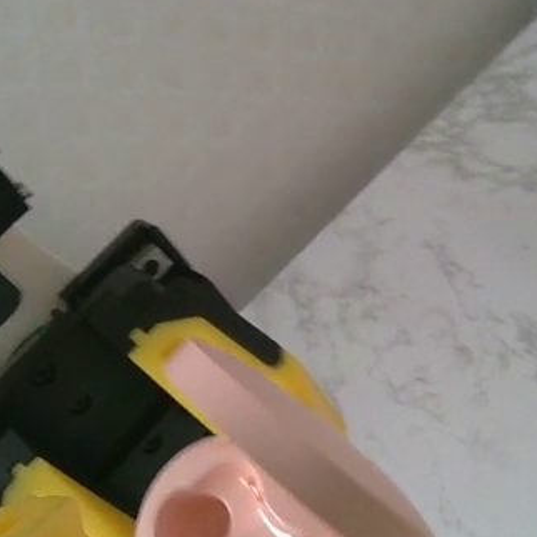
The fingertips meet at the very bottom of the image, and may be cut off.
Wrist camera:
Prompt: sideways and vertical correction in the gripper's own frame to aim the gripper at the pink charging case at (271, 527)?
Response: Go 1.1 cm left and 3.1 cm down.

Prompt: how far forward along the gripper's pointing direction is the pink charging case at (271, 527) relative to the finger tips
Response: 2.7 cm from the fingertips.

